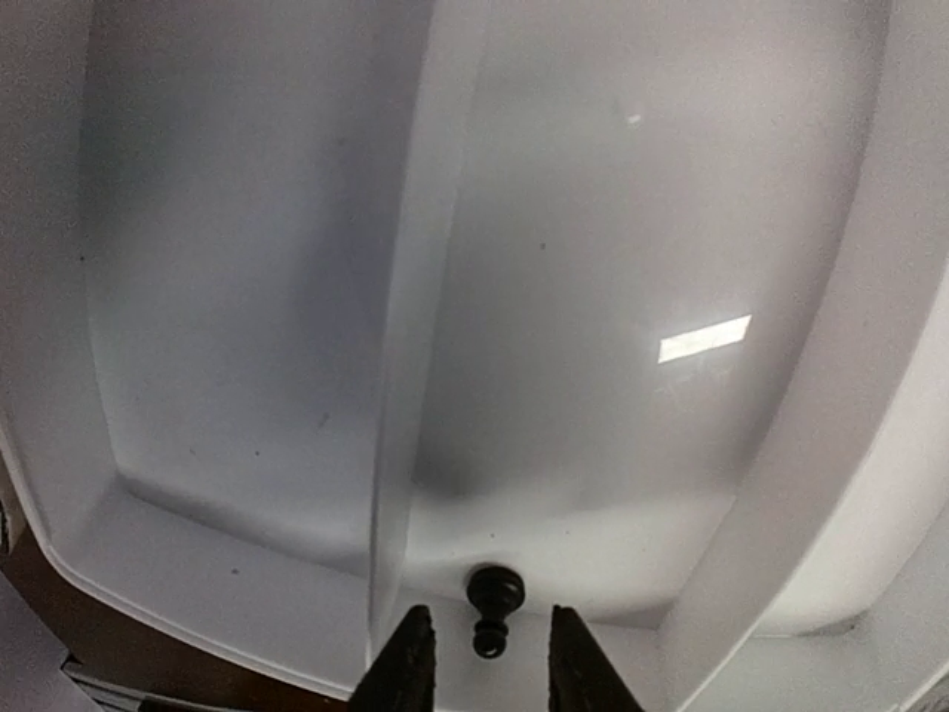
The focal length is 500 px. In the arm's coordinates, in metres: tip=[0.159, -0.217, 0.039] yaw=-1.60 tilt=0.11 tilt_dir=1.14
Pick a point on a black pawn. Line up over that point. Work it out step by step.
Black pawn: at (493, 592)
Where the gripper would land: (504, 538)
Gap right in the image: about -0.003 m
Gap up in the image: about -0.015 m
Image right, in the arm's axes = (cos(yaw), sin(yaw)) = (cos(-1.60), sin(-1.60)) = (-0.029, -1.000)
Image up, in the arm's axes = (-sin(yaw), cos(yaw)) = (1.000, -0.029)
Move = gap right * image right + gap up * image up = -0.003 * (-0.029, -1.000) + (-0.015) * (1.000, -0.029) = (-0.015, 0.003) m
New position = tip + move = (0.159, -0.217) + (-0.015, 0.003) = (0.144, -0.214) m
Length of the move = sqrt((-0.015)^2 + 0.003^2) = 0.015 m
Lined up to begin with (within 0.02 m)? 0.015 < 0.02, so yes
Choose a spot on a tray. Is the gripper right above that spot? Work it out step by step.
Tray: at (668, 223)
Where the gripper would land: (504, 538)
Gap right in the image: about 0.030 m
Gap up in the image: about 0.078 m
Image right, in the arm's axes = (cos(yaw), sin(yaw)) = (cos(-1.60), sin(-1.60)) = (-0.029, -1.000)
Image up, in the arm's axes = (-sin(yaw), cos(yaw)) = (1.000, -0.029)
Move = gap right * image right + gap up * image up = 0.030 * (-0.029, -1.000) + 0.078 * (1.000, -0.029) = (0.077, -0.032) m
New position = tip + move = (0.159, -0.217) + (0.077, -0.032) = (0.236, -0.249) m
Length of the move = sqrt(0.077^2 + (-0.032)^2) = 0.083 m
Lined up (within 0.02 m)? 0.083 >= 0.02, so no
